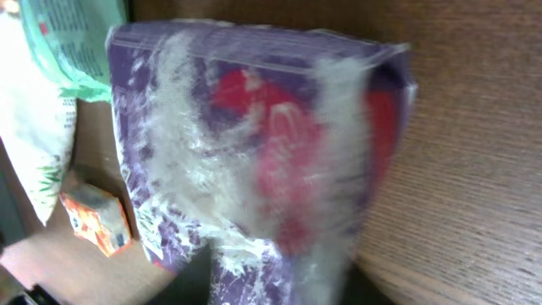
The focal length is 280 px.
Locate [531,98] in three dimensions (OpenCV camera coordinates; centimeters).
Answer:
(8.7, -1.7, 9.0)

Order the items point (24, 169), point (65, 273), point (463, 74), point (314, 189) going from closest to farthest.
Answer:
point (314, 189) → point (463, 74) → point (24, 169) → point (65, 273)

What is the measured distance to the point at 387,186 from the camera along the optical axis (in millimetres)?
123

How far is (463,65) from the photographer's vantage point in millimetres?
96

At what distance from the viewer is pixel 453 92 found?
0.329 ft

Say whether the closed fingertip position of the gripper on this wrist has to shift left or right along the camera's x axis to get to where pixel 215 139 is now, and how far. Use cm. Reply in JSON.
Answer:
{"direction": "left", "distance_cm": 1.7}

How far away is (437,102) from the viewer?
0.104 m

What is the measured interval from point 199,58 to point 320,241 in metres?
0.066

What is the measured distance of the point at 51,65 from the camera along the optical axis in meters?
0.157

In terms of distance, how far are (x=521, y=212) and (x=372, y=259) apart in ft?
0.210

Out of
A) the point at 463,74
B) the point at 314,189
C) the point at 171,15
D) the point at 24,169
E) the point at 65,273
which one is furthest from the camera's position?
the point at 65,273

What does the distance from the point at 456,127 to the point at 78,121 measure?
291 millimetres

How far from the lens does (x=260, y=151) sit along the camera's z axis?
81 millimetres

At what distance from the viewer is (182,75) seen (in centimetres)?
9.0

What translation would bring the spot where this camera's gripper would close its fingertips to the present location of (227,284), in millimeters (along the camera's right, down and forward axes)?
(-14, 12, 3)

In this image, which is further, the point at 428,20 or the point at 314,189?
the point at 428,20

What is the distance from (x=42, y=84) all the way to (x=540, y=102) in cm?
29.0

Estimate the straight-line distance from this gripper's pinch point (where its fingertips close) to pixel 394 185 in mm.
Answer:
65

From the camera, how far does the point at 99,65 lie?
162mm

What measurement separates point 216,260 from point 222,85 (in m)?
0.053

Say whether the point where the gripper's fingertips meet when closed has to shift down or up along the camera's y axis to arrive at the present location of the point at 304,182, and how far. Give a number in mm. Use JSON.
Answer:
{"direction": "up", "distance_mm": 26}

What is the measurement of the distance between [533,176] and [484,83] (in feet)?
0.121

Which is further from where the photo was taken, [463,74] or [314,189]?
[463,74]

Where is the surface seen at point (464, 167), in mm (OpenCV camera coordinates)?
(76, 6, 105)

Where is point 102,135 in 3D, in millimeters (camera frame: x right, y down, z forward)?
(-144, -14, 238)

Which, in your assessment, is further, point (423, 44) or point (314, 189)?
point (423, 44)

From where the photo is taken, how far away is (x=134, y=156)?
114mm
